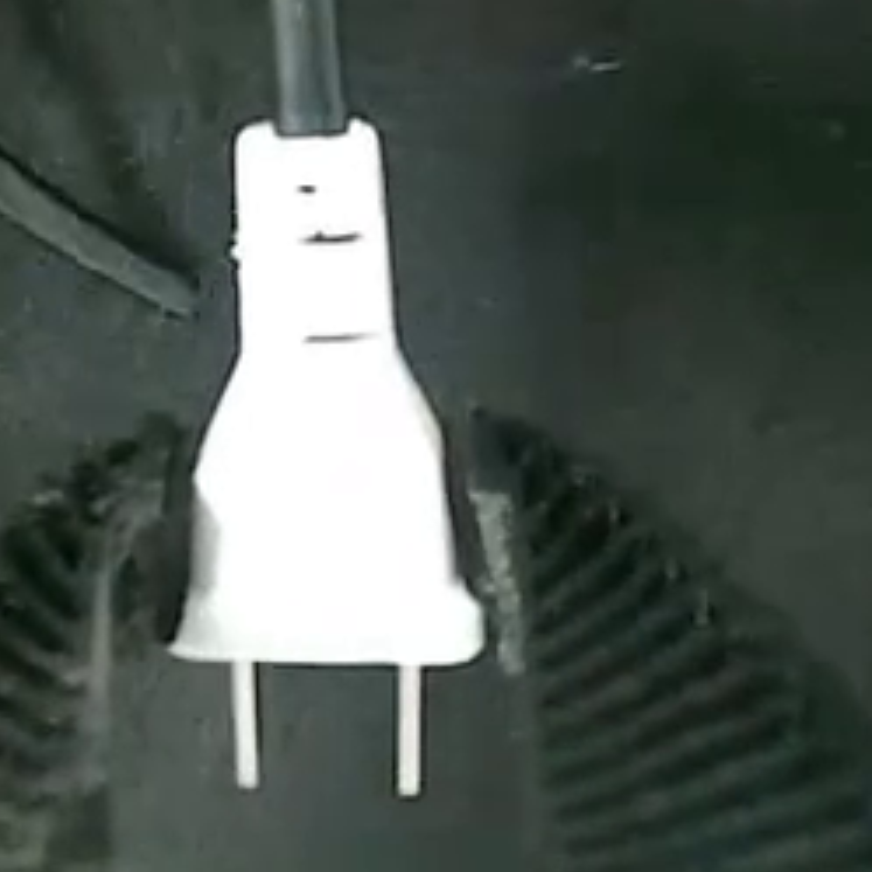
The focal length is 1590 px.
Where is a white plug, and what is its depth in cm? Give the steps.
Pixel: (323, 506)
Opposite edges: (326, 663), (350, 124)
Apparent span = √((350 − 326)² + (663 − 124)²) = 540 px
True span ≈ 4.3 cm
Distance from the camera = focal length × true span / apparent span = 1590 × 4.3 / 540 = 12.7 cm
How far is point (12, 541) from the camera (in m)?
0.11
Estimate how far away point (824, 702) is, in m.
0.10
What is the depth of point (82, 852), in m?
0.09
